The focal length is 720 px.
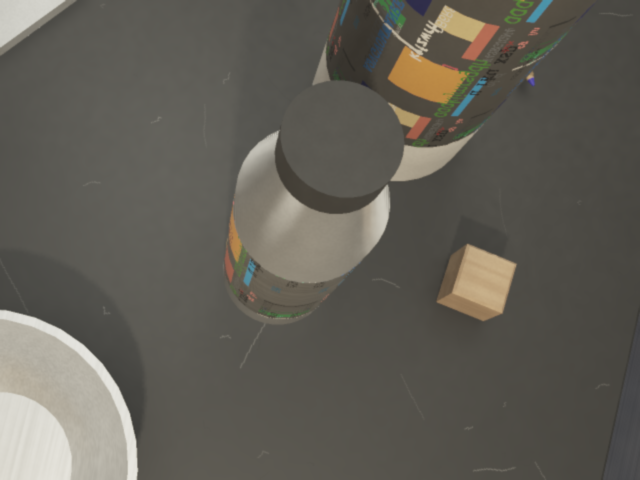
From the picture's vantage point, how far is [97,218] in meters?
0.30

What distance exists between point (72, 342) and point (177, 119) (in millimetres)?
114

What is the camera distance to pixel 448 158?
1.049 ft

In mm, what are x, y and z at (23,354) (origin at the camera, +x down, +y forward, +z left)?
(42, 265, 109)

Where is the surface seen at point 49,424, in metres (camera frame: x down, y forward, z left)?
(0.070, 0.273, 0.103)

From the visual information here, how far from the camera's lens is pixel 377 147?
0.17 meters

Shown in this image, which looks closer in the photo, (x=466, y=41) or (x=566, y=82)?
(x=466, y=41)

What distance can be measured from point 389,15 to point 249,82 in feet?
0.39

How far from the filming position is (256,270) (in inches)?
8.95

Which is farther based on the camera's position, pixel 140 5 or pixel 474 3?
pixel 140 5

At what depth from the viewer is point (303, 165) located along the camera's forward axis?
6.59 inches

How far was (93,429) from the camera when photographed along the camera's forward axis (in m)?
0.27

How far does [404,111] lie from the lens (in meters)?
0.26

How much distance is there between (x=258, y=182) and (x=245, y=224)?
1.6cm

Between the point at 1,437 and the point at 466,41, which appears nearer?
the point at 466,41

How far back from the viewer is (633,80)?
364 mm

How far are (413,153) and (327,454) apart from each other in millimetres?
127
